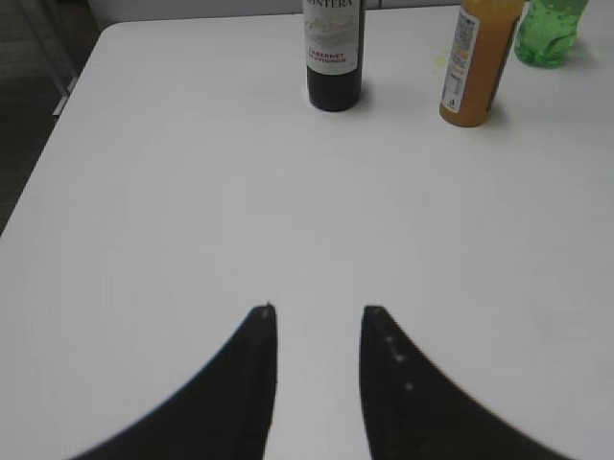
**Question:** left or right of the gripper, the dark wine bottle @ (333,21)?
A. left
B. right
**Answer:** B

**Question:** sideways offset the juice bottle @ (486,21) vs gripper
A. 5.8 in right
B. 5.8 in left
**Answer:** A

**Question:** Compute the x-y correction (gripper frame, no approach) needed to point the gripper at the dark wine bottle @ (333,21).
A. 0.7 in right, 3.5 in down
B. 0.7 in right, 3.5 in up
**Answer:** B

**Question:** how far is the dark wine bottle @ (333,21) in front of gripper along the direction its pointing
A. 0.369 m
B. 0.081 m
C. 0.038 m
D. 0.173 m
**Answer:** A

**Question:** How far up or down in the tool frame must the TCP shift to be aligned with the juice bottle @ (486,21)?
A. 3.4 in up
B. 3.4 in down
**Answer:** A

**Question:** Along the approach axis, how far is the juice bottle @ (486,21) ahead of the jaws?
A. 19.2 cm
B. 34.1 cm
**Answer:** B

